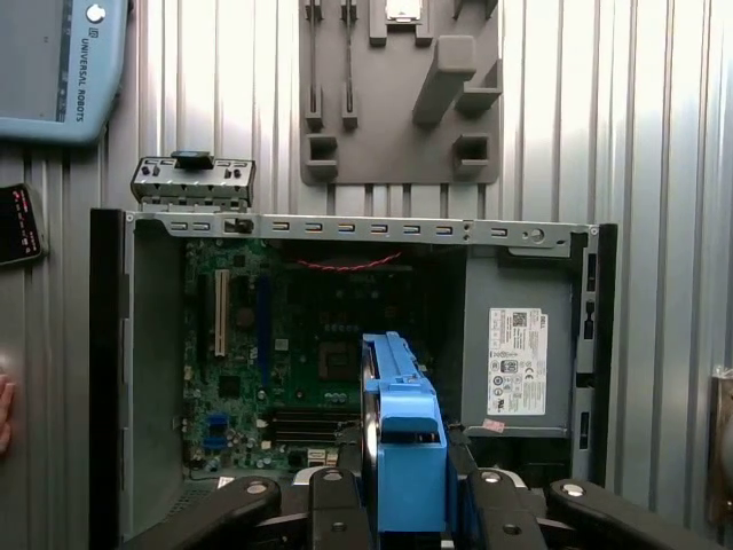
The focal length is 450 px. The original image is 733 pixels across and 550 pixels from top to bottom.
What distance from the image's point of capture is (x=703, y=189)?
483 mm

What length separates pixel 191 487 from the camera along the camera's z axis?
45.8cm

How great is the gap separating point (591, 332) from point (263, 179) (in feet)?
1.119

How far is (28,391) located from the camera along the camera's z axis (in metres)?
0.477

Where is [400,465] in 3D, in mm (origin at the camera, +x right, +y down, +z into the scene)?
(10, 55, 134)

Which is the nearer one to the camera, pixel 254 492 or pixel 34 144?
pixel 254 492

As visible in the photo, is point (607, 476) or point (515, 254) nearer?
point (515, 254)

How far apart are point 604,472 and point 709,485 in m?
0.288

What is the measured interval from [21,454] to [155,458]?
0.206 m

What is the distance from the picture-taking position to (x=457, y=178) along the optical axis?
1.555ft

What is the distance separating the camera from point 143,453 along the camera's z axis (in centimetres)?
34.8

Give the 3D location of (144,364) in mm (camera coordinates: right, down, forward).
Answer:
(-170, 64, 345)

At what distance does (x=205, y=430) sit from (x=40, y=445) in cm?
18.5

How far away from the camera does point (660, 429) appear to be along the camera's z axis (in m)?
0.490

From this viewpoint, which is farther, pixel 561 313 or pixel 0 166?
pixel 0 166

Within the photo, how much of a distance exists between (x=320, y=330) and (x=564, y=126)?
0.336 metres

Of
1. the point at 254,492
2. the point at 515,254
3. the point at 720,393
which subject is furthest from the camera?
the point at 720,393

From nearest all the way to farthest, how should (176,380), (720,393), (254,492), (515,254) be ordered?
(254,492)
(515,254)
(176,380)
(720,393)

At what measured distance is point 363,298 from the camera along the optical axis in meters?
0.463

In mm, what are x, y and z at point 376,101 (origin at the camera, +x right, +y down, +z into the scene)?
(10, -186, 469)

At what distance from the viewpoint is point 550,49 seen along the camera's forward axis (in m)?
0.477

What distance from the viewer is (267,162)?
0.475 metres

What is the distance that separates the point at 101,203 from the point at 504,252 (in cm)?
41.1
